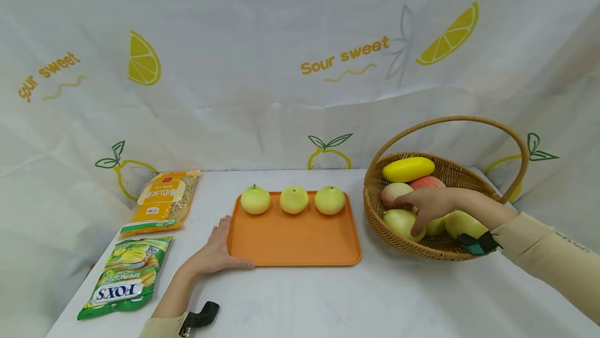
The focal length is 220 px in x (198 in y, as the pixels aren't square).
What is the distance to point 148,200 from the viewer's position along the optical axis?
58.0 centimetres

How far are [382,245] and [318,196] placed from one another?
7.27 inches

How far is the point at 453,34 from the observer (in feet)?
1.401

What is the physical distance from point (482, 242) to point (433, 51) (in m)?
0.406

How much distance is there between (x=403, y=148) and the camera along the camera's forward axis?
0.639m

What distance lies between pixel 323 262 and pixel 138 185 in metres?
0.586

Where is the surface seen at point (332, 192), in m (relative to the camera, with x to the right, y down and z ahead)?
(0.091, 0.062, 0.512)

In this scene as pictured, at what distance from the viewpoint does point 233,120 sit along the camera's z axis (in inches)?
21.97

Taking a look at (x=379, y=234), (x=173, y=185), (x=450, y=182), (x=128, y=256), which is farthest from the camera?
(x=173, y=185)

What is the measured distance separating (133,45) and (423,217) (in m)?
0.638

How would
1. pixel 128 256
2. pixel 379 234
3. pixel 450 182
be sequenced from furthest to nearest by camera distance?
pixel 450 182 > pixel 128 256 > pixel 379 234

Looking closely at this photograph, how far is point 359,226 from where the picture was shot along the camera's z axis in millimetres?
525

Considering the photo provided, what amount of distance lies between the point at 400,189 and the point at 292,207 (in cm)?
25.9

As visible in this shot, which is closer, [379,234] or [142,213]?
[379,234]

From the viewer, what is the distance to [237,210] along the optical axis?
0.575 metres

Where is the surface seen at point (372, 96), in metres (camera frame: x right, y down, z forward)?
(0.173, -0.178, 0.482)

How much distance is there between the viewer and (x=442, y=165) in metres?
0.532

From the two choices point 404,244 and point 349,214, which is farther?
point 349,214

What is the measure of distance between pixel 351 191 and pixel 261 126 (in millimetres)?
306

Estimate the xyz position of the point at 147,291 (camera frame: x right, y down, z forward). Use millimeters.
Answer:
(-281, 261, 421)

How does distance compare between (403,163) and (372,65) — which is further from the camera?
(403,163)

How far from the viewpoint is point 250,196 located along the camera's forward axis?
523 millimetres

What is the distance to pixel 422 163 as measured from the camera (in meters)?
0.516
